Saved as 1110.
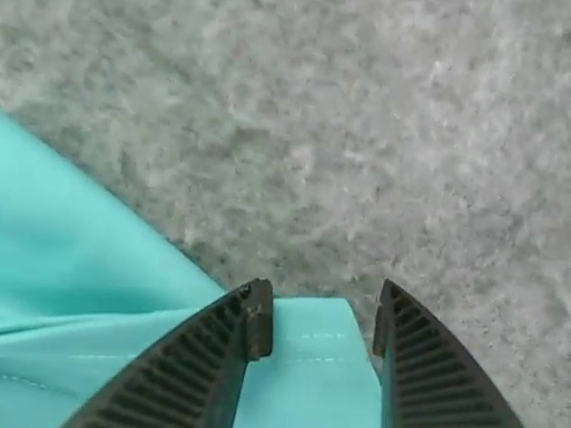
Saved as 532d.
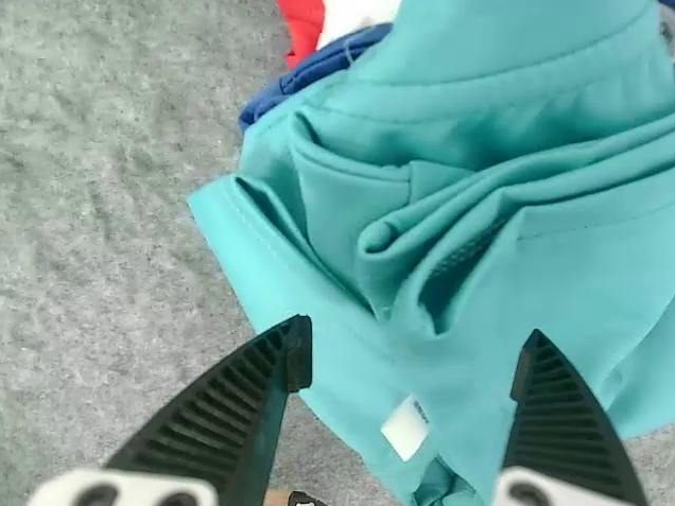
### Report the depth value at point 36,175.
220 mm

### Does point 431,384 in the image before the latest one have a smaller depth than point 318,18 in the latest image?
yes

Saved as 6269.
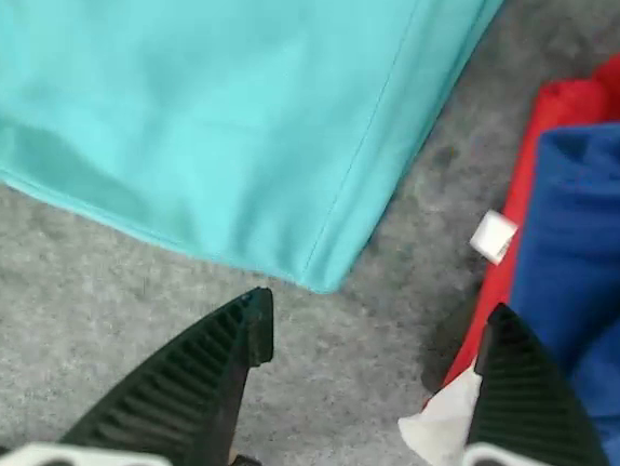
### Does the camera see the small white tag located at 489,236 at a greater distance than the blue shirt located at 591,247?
yes

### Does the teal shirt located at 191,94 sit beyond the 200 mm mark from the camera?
no

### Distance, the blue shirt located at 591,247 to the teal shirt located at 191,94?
127 mm

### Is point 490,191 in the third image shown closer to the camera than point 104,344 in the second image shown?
yes

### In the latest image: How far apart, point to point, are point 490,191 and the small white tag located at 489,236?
18 mm

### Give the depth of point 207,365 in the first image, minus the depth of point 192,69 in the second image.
-106 mm

